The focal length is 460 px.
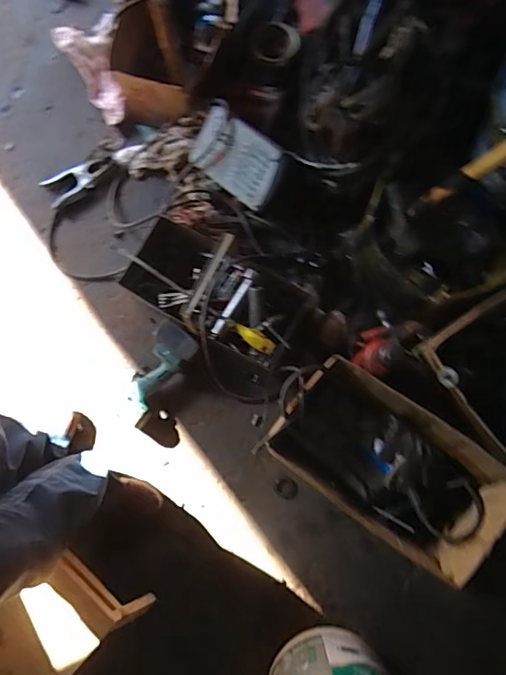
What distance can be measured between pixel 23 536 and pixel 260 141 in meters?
0.880

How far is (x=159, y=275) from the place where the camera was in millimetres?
1019

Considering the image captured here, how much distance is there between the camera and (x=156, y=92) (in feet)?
3.522

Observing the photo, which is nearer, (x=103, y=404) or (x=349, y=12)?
(x=349, y=12)

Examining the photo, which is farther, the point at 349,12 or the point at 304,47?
the point at 304,47

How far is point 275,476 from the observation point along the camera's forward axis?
1.019 m

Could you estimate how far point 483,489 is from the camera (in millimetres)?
834

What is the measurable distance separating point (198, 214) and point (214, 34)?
0.492 metres

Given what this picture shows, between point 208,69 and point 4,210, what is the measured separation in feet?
2.165

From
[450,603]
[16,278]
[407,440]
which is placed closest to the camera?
[407,440]

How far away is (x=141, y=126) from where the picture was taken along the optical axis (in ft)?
3.973

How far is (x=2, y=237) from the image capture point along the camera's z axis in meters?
1.199

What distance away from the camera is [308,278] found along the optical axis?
1079 millimetres

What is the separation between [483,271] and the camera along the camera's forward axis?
38.34 inches

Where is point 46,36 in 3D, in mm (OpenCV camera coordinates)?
(-581, -845, 1280)

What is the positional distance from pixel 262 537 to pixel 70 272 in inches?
31.18

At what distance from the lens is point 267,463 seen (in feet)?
3.333

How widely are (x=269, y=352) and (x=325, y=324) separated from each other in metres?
0.151

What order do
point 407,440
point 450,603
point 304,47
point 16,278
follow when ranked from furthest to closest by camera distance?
point 16,278
point 304,47
point 450,603
point 407,440

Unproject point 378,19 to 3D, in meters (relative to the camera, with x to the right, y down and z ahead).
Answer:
(0.216, -0.549, 0.785)

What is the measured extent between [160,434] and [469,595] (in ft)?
2.394

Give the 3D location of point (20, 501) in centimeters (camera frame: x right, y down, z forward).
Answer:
(-35.3, 25.0, 69.2)
